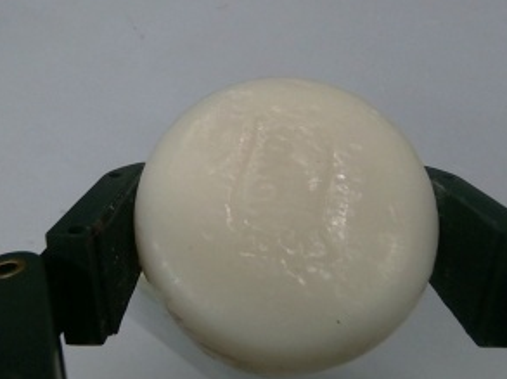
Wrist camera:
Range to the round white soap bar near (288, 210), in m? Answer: 0.07 m
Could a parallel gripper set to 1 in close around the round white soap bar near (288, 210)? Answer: no
